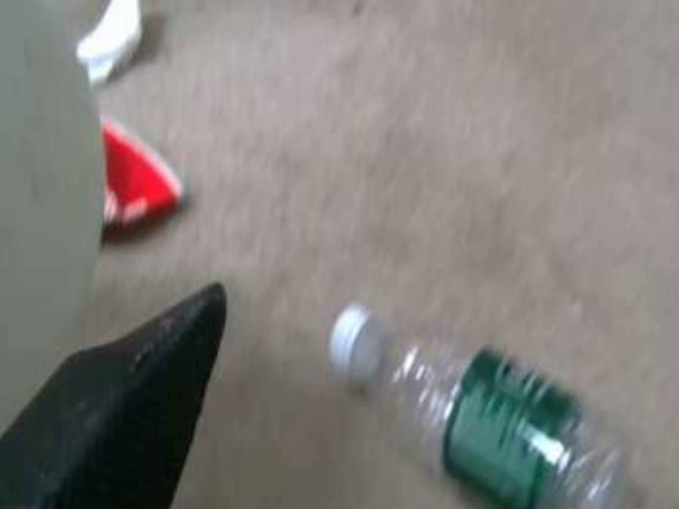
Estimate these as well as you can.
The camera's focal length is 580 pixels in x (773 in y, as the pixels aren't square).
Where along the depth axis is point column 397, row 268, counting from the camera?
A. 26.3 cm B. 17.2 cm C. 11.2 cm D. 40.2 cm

D

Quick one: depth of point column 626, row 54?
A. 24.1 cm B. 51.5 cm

B

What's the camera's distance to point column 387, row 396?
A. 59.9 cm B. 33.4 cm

B

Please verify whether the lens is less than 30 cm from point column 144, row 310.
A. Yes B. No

B

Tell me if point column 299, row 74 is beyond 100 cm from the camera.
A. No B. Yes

A

